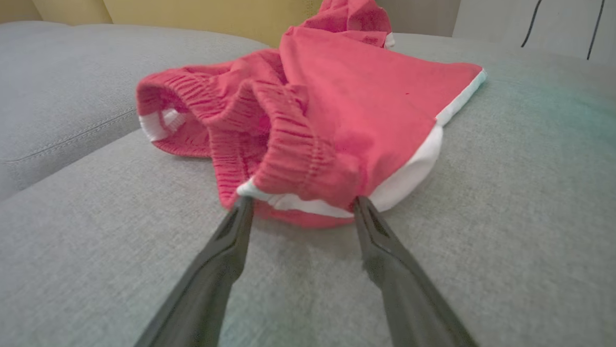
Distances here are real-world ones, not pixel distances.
range pixel (56, 253) to pixel (485, 192)	22.2 centimeters
range pixel (292, 249) to pixel (102, 324)	7.8 centimeters
range pixel (555, 205) to pixel (350, 161)	11.6 centimeters
closer: pixel (56, 253) or pixel (102, 324)	pixel (102, 324)
measured depth of pixel (485, 192)	13.6 centimeters
depth of pixel (555, 205)	13.1 centimeters
distance from camera to pixel (292, 249)	11.2 centimeters
distance from camera to pixel (350, 161)	10.5 centimeters
